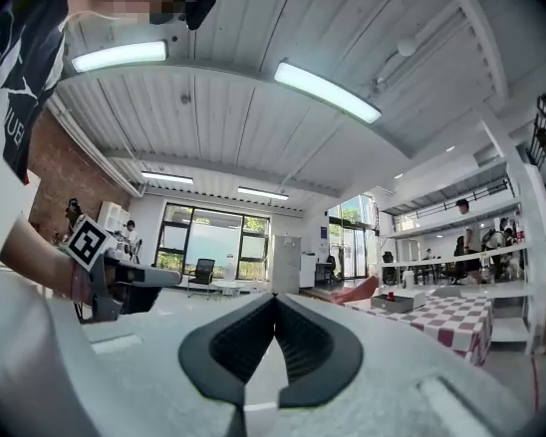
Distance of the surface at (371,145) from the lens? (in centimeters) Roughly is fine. 211
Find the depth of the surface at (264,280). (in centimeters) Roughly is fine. 449
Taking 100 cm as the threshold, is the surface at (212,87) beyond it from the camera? yes
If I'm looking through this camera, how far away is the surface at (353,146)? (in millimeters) 2212
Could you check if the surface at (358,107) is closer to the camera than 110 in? yes
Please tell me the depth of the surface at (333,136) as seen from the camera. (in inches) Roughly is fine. 82
